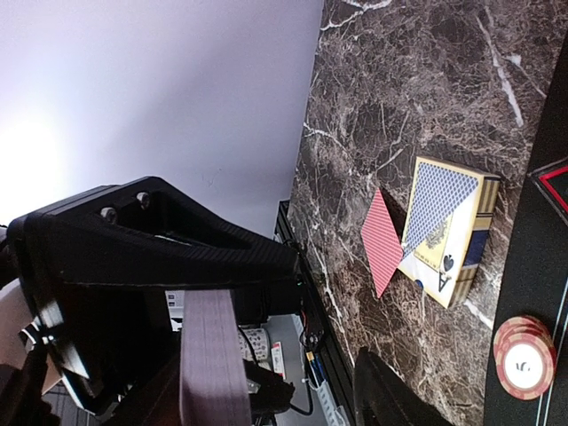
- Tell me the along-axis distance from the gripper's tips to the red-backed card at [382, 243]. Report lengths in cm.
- 16.7 centimetres
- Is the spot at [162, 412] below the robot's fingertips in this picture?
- Yes
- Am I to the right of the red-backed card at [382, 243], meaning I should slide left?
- No
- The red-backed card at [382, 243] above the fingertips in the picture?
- Yes
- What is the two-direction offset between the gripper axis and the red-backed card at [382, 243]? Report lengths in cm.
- 9.7 centimetres right, then 5.3 centimetres down
